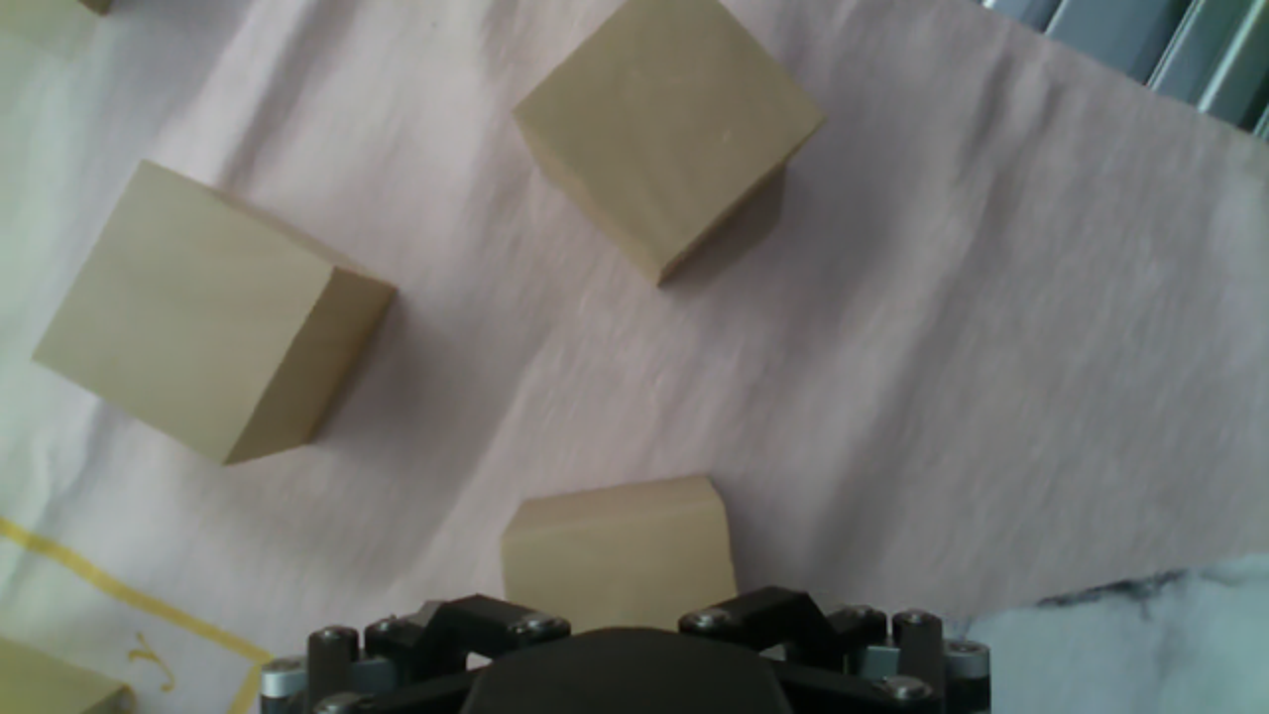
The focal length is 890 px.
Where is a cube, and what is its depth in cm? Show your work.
Pixel: (615, 552)
Opposite edges: (503, 577), (727, 547)
Size in pixels = sqrt((727 - 503)^2 + (577 - 547)^2) = 226 px
Actual size: about 5.9 cm
Distance = focal length * actual size / size in pixels = 890 * 5.9 / 226 = 23.2 cm
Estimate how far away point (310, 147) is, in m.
0.29
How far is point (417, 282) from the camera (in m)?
0.29
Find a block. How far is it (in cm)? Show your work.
Pixel: (219, 316)
Opposite edges: (91, 253), (333, 389)
Size in pixels = sqrt((333 - 91)^2 + (389 - 253)^2) = 278 px
Actual size: about 7.4 cm
Distance = focal length * actual size / size in pixels = 890 * 7.4 / 278 = 23.7 cm
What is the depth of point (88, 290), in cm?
23.1
